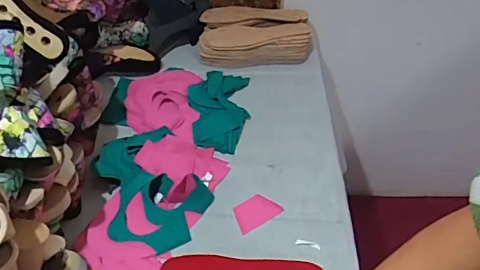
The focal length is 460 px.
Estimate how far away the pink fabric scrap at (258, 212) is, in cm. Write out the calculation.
Opposite edges: (240, 230), (282, 206)
True size ≈ 8.2 cm
Size in the image = √((282 − 240)² + (230 − 206)²) = 48 px
Distance = focal length × true size ÷ size in the image = 460 × 8.2 ÷ 48 = 78.6 cm
